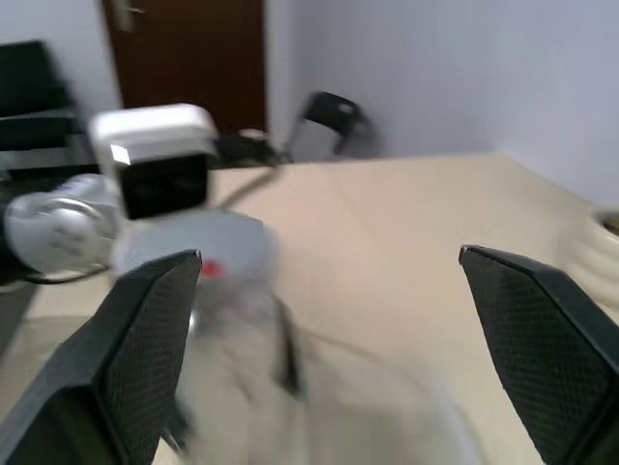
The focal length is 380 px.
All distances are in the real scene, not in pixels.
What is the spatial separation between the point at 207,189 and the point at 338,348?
0.234 metres

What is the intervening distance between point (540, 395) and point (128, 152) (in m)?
0.150

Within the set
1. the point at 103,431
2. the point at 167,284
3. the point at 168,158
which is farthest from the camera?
the point at 168,158

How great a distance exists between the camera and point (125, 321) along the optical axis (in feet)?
0.205

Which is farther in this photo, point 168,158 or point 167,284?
point 168,158

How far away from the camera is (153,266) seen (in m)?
0.082

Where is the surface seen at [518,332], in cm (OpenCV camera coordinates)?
(4.3, 2.1, 7.5)

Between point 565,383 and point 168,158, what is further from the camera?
point 168,158

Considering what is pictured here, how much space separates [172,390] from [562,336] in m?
0.075

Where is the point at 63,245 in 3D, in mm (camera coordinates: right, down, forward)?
(-158, 11, 250)

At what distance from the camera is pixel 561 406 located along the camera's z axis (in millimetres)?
64

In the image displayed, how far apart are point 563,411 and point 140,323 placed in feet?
0.241

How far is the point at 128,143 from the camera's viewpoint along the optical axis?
0.490ft

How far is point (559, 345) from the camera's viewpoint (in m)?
0.064

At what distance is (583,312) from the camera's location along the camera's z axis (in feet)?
0.209

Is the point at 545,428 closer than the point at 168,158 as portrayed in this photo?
Yes

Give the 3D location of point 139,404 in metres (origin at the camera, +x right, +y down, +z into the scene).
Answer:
(-0.028, 0.030, 0.064)

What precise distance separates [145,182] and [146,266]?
0.088 m

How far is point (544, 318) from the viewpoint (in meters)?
0.068

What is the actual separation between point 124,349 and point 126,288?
15 mm

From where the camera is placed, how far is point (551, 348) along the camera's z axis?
0.216ft

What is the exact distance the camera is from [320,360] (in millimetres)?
342

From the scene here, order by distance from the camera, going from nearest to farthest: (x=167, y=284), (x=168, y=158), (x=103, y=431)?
1. (x=103, y=431)
2. (x=167, y=284)
3. (x=168, y=158)
